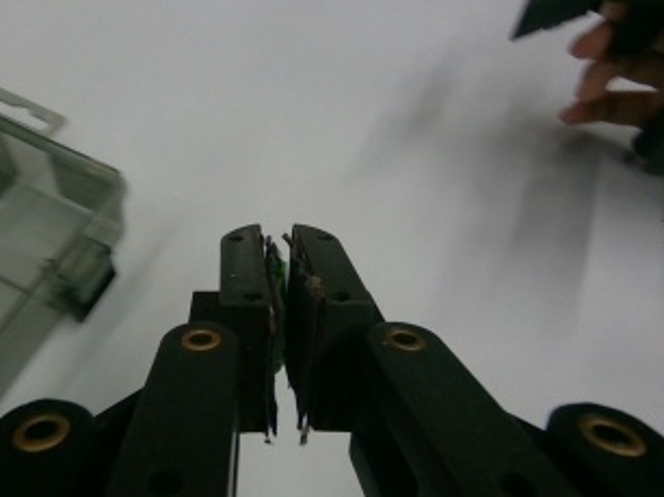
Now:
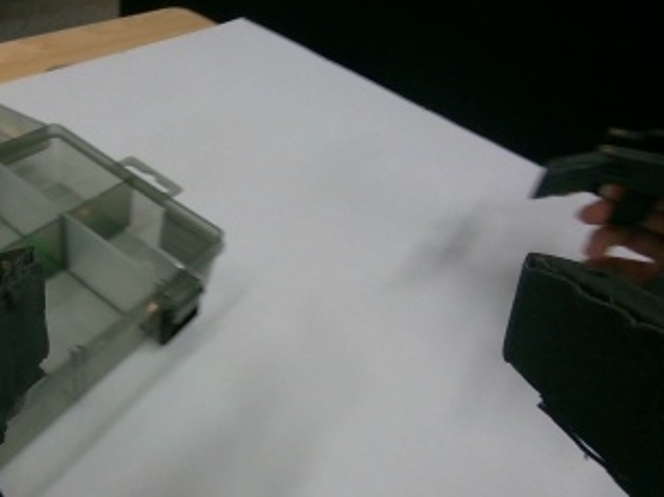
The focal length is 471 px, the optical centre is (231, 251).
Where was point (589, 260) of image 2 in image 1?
[579, 103]
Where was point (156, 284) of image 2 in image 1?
[41, 266]
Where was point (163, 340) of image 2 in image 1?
[79, 317]
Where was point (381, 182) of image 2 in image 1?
[330, 43]
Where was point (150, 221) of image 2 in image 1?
[38, 168]
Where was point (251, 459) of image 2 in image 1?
hidden
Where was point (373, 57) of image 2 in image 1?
out of view
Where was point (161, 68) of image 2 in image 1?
out of view
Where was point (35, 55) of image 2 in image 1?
out of view
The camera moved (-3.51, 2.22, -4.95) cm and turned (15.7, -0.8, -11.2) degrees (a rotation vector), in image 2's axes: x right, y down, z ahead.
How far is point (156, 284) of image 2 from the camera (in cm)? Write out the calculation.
In image 1: (41, 266)
Lens distortion: small
With the camera's turn undone = (41, 266) rotated by (-15.7, 0.8, 11.2) degrees = (30, 360)
Parallax in x = 30 - 156 = -126 px
Pixels from centre = 30 - 231 = -201 px
Depth = (focal length · move right - pixels from centre · move ahead) / parallax = (471 · (-3.51) - (-201) · (-4.95)) / (-126) = (-1653.21 - 994.95) / (-126) = -2648.16 / (-126) = 21.0 cm
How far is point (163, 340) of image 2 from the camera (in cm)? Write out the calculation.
In image 1: (79, 317)
Lens distortion: small
With the camera's turn undone = (79, 317) rotated by (-15.7, 0.8, 11.2) degrees = (52, 422)
Parallax in x = 52 - 163 = -111 px
Pixels from centre = 52 - 231 = -179 px
Depth = (focal length · move right - pixels from centre · move ahead) / parallax = (471 · (-3.51) - (-179) · (-4.95)) / (-111) = (-1653.21 - 886.05) / (-111) = -2539.26 / (-111) = 22.9 cm
